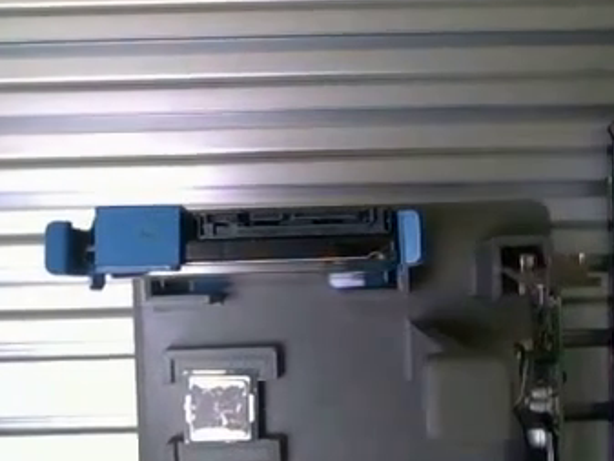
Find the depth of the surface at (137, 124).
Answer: 0.386 meters
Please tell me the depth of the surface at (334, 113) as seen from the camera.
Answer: 0.382 meters
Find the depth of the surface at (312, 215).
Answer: 0.225 meters
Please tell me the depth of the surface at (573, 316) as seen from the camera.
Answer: 0.372 meters
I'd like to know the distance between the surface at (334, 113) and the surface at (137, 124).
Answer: 0.103 meters
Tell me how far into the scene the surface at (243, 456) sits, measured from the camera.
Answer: 0.359 meters
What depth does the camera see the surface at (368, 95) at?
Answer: 0.381 meters
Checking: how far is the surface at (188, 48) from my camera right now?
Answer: 0.387 meters
